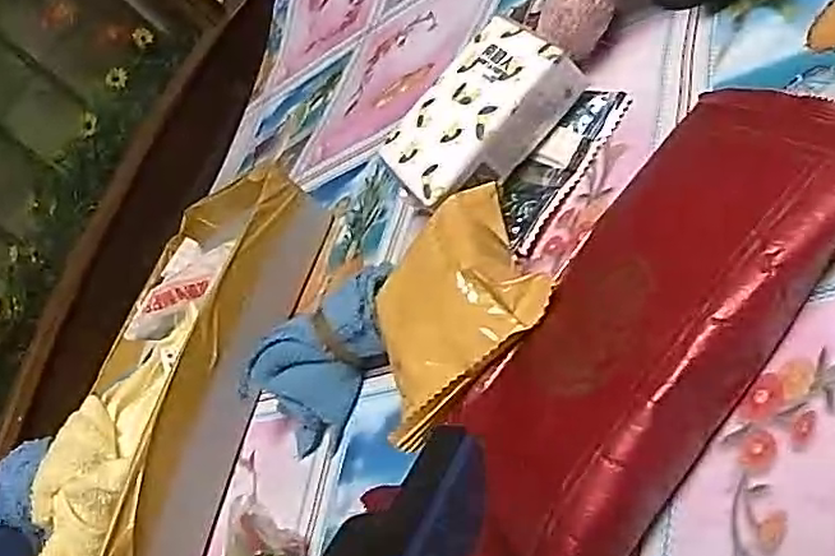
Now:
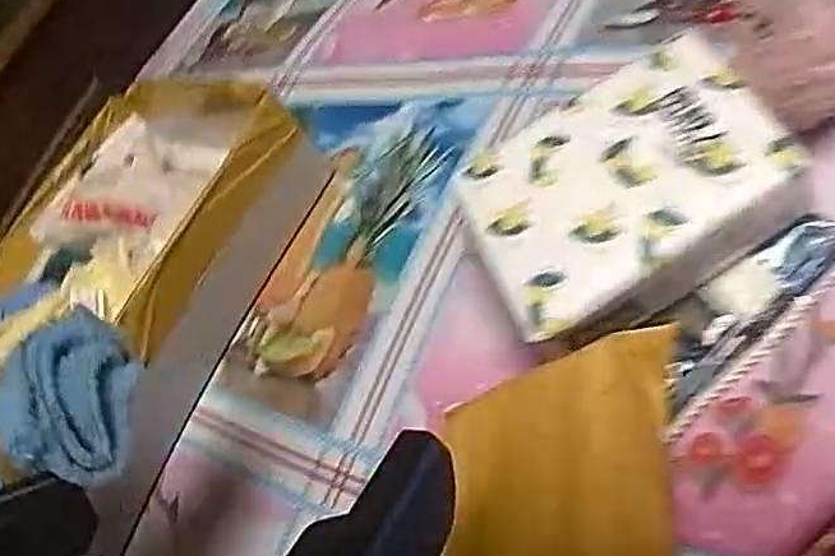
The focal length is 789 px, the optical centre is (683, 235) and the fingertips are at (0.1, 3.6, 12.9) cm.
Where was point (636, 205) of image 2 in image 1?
[471, 112]
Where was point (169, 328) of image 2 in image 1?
[226, 342]
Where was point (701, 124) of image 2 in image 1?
[501, 57]
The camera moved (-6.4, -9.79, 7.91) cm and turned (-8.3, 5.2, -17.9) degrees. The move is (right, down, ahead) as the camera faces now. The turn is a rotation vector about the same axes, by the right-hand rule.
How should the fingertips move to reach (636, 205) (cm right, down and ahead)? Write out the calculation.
In image 1: (471, 112)
Lens distortion: small
With the camera's turn undone = (471, 112) rotated by (8.3, -5.2, 17.9) degrees = (453, -88)
Shift in y = -88 - 205 = -293 px
Pixels from centre = -88 - 235 = -323 px
Depth = (focal length × move down - pixels from centre × move ahead) / shift = (789 × (-9.79) - (-323) × 7.91) / (-293) = (-7724.31 - (-2554.93)) / (-293) = -5169.38 / (-293) = 17.6 cm
Right of the camera = (x - centre x) × depth / focal length = (636 - 683) × 17.6 / 789 = -1.0 cm
Down from the camera = (y - centre y) × depth / focal length = (205 - 235) × 17.6 / 789 = -0.7 cm
Offset = (right, down, depth) - fingertips = (-1.0, -0.7, 17.6) - (0.1, 3.6, 12.9) = (-1.1, -4.3, 4.7) cm
If I closed now, would that point be between the fingertips? no
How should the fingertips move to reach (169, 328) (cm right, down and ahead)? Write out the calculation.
In image 1: (226, 342)
Lens distortion: too large to triangulate
Depth ≈ 21.1 cm
Right of the camera ≈ -16.3 cm
Down from the camera ≈ 2.9 cm
Offset = (right, down, depth) - fingertips = (-16.3, 2.9, 21.1) - (0.1, 3.6, 12.9) = (-16.4, -0.7, 8.2) cm
If I closed now, would that point be between the fingertips? no
